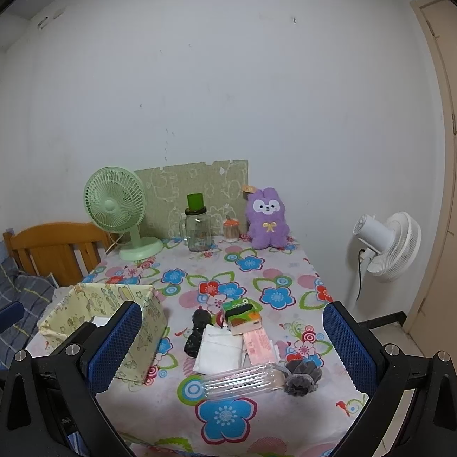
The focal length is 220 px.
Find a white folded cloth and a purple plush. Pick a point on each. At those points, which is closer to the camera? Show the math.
White folded cloth: pixel (217, 352), depth ≈ 30.3 cm
Purple plush: pixel (267, 220), depth ≈ 69.6 cm
Compare the depths: 30.3 < 69.6
Closer to the camera: white folded cloth
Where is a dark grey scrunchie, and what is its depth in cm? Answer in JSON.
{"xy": [301, 376], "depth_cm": 24.4}
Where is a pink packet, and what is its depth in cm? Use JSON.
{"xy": [260, 346], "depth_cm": 31.6}
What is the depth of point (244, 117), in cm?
67.8
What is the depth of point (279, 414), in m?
0.22
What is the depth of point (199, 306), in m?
0.46
